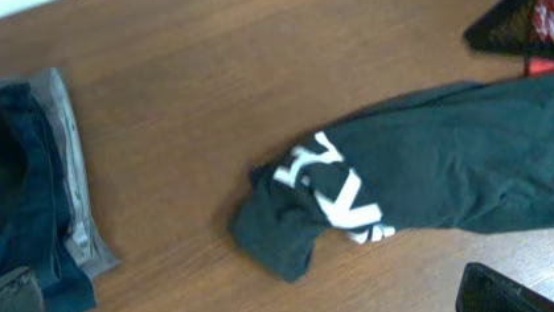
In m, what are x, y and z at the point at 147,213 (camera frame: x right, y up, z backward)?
(-0.147, -0.065, -0.482)

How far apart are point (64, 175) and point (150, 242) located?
0.12 m

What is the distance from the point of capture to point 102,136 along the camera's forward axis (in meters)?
0.51

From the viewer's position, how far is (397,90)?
56.8 centimetres

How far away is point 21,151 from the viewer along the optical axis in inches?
16.52

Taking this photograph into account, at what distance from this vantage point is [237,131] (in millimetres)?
526

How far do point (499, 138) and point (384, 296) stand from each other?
234 mm

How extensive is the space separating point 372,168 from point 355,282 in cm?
12.6

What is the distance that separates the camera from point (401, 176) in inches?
19.41

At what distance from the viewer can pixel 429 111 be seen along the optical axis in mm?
526

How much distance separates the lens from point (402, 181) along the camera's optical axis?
0.49m

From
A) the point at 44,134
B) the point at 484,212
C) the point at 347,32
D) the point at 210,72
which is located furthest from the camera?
the point at 347,32

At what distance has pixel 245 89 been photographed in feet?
1.80

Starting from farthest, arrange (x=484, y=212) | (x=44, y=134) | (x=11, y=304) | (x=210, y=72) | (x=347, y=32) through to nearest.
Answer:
(x=347, y=32)
(x=210, y=72)
(x=484, y=212)
(x=44, y=134)
(x=11, y=304)

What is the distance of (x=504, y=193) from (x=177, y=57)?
43.0cm

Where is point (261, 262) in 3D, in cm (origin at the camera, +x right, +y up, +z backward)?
(-1.8, -11.3, -46.2)

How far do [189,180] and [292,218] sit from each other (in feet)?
0.43

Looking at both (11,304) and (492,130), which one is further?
(492,130)

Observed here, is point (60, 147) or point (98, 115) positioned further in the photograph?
point (98, 115)

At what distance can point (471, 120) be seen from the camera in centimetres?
53.1

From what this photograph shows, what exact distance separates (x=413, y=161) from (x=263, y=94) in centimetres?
19.8

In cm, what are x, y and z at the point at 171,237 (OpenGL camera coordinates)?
(-11.8, -9.0, -47.5)

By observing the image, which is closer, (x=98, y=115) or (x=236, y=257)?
(x=236, y=257)
